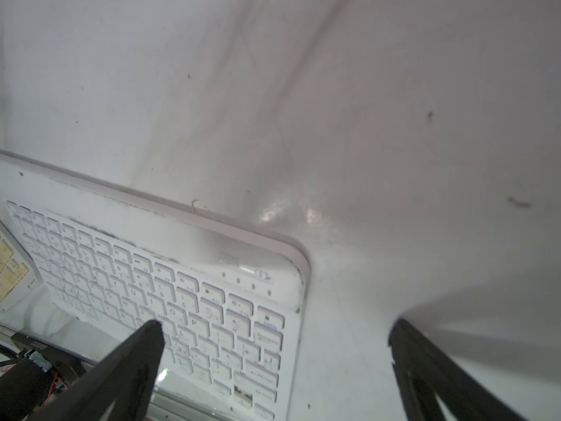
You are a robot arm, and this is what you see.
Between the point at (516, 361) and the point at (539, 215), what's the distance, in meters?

Best guess: 0.054 m.

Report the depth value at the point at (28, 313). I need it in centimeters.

The depth is 30.4 cm.

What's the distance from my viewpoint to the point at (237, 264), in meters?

It's 0.112 m away.

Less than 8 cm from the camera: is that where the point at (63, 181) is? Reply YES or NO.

NO.

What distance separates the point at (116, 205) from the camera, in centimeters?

The camera is 12.8 cm from the point at (116, 205).

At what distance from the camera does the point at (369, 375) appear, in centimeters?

The camera is 11.6 cm from the point at (369, 375).

